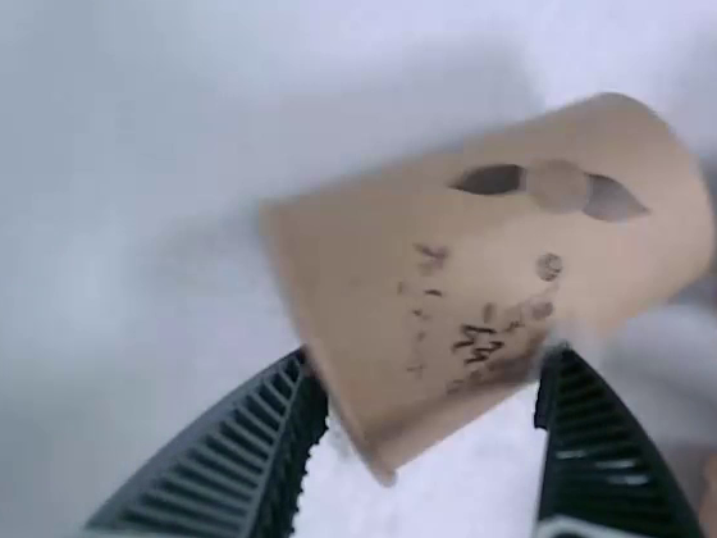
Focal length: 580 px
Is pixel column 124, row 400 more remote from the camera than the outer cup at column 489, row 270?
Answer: yes
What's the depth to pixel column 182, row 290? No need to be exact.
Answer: 164mm
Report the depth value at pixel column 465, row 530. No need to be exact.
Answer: 173mm
